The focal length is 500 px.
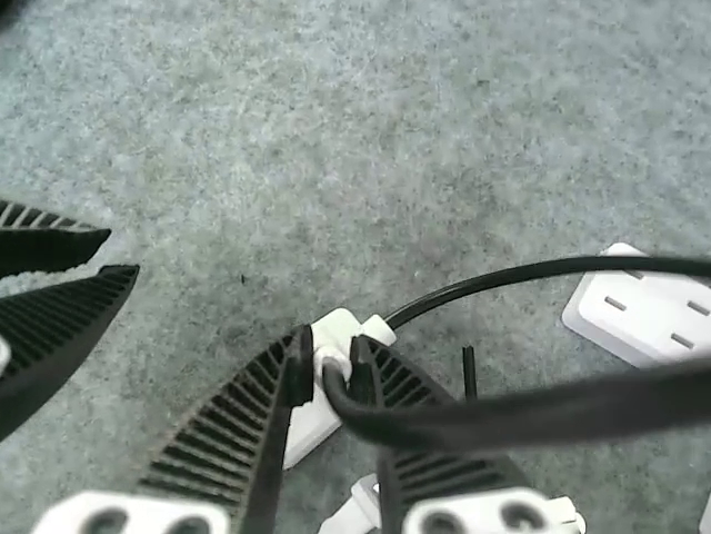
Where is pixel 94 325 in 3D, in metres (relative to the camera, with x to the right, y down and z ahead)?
(-0.060, 0.013, 0.112)

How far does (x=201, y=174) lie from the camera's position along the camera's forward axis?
0.627 ft

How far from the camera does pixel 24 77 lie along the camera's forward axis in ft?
0.676

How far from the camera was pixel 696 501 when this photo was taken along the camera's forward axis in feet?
0.509

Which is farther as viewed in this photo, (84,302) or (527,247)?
(527,247)

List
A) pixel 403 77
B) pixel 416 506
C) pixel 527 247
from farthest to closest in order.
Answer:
1. pixel 403 77
2. pixel 527 247
3. pixel 416 506

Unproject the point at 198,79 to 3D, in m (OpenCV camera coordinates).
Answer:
(-0.068, -0.076, 0.203)

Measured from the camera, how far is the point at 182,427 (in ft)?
0.293

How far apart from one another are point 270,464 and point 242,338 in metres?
0.085

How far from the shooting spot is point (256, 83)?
202 millimetres

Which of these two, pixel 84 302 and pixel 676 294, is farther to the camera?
pixel 676 294

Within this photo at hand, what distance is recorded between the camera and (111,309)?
0.389 feet

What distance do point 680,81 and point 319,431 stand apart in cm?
19.0

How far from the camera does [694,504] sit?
15.5cm

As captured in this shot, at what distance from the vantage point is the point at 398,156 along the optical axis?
191mm

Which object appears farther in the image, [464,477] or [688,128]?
[688,128]

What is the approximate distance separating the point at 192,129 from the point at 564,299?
15.3cm

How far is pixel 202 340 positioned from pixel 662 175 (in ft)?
0.582

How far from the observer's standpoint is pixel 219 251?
0.182 metres

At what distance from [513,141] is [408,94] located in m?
0.045

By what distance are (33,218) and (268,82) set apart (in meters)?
0.110

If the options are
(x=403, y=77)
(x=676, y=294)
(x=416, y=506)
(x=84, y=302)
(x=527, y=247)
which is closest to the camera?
(x=416, y=506)

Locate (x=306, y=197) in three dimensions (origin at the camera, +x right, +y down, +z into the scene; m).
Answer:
(-0.023, -0.026, 0.187)
